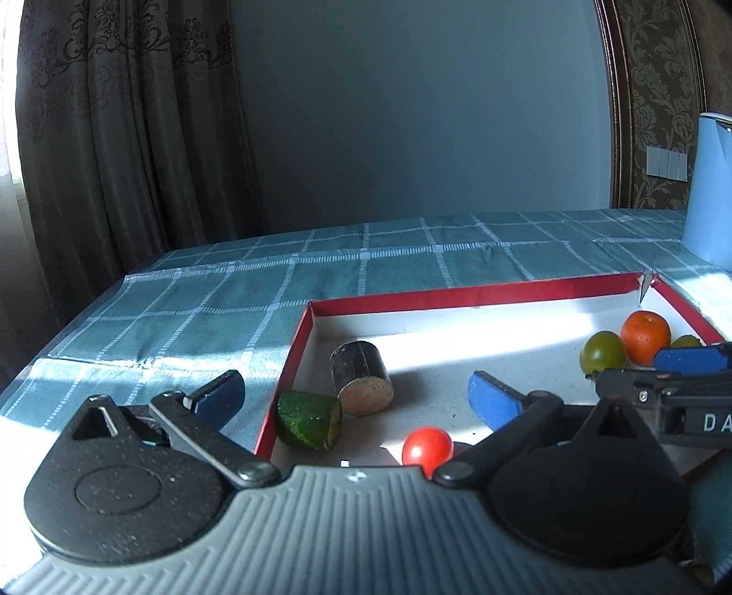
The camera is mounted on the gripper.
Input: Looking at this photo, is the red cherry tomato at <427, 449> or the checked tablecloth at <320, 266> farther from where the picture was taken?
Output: the checked tablecloth
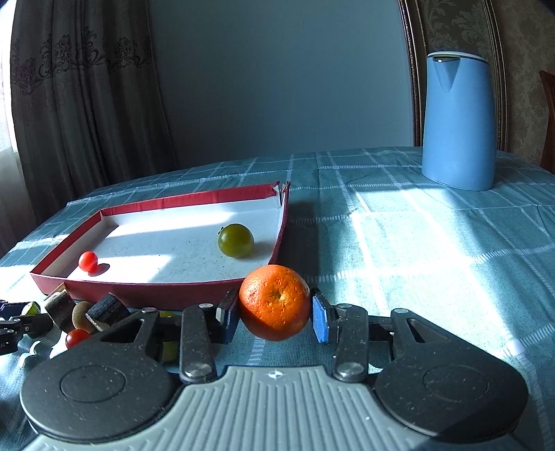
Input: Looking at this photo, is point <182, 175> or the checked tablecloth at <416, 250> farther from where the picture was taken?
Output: point <182, 175>
